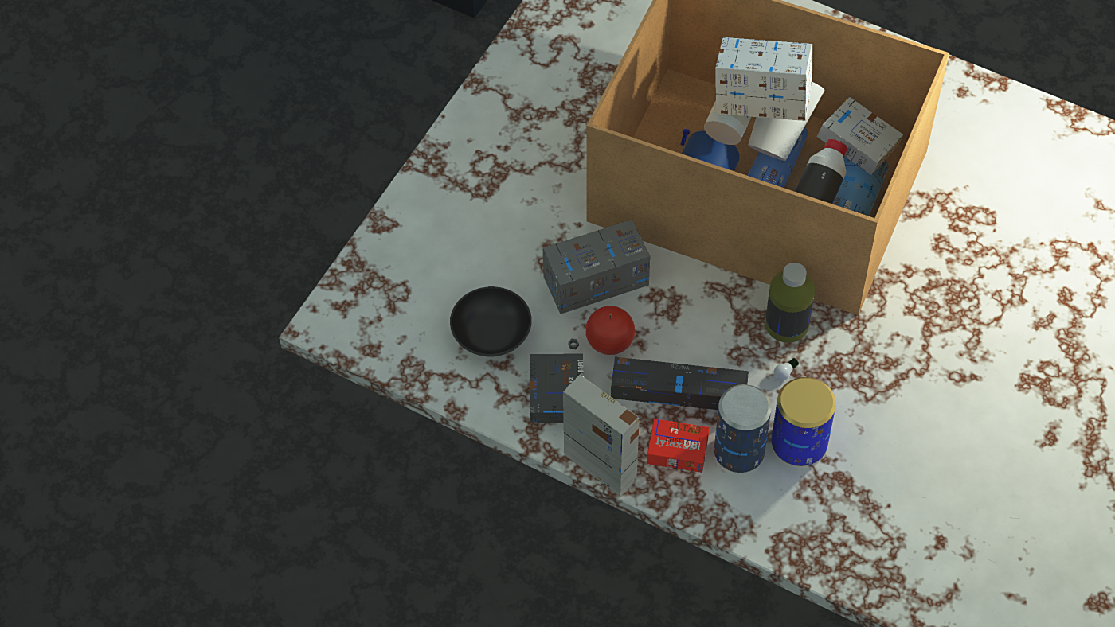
> Judging from the image, how far is the bulb located at (785, 369) from the can located at (742, 428)?
roughly 0.6 feet
> Quick one: depth of the can located at (742, 428)?
roughly 8.6 feet
> When you look at this photo, can you tell me which of the two, pixel (902, 21) or the bulb located at (785, 369), is positioned farther away from the camera that took it?
pixel (902, 21)
> How far off is the box located at (861, 135) from whoever took this picture?
roughly 9.5 feet
> Under 6.9 feet from the camera, pixel (769, 218)?
no
> What's the camera's distance to pixel (726, 122)?
roughly 9.3 feet
> Give the 3D distance separating pixel (769, 218) and the box located at (861, 135).
roughly 0.7 feet
